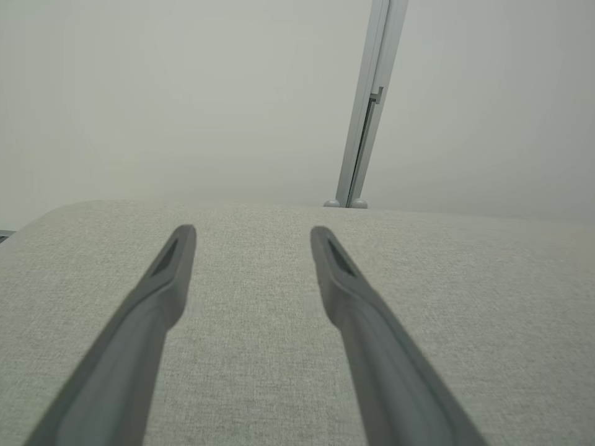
**what depth is pixel x=232, y=152 at
[cm] Format: JSON**
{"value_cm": 69.3}

**Say how far pixel x=590, y=118 is from pixel x=279, y=363. [cm] Format: JSON**
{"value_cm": 89.5}

**Tell me if pixel x=299, y=194 is nearer to the camera than 43 centimetres. Format: JSON**
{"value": false}

**Which is nearer to the camera, would you say: pixel x=590, y=118 or pixel x=279, y=363? Format: JSON**
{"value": "pixel x=279, y=363"}

**please estimate depth for pixel x=378, y=48
[cm] Format: JSON**
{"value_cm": 61.4}

**Which is farther from the spot the photo was taken from, pixel x=276, y=109 or pixel x=431, y=215? Format: JSON**
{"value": "pixel x=276, y=109"}

